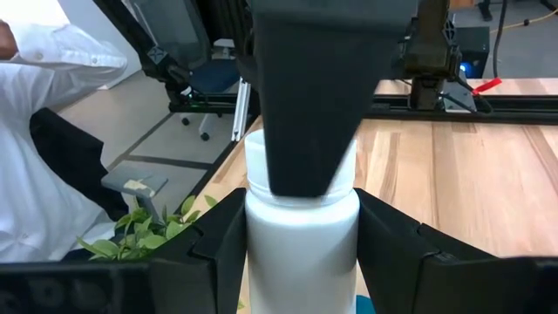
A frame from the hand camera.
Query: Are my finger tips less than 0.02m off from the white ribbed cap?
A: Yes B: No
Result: B
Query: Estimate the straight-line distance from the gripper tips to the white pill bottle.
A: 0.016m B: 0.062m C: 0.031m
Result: C
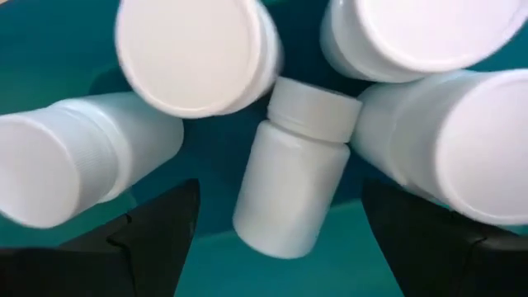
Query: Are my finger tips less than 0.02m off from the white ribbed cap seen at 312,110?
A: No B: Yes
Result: A
